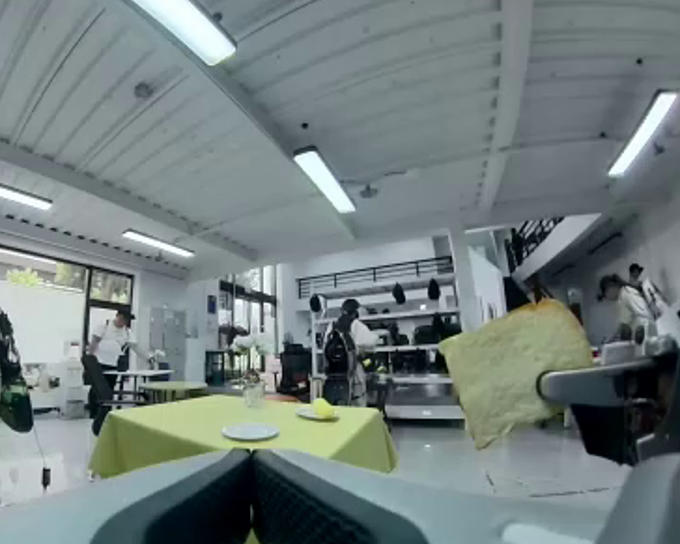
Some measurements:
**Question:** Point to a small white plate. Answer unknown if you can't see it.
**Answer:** (x=253, y=430)

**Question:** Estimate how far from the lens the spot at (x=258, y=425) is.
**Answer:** Estimated at 0.70 m.

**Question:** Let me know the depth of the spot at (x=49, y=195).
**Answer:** I'd estimate 2.17 m.

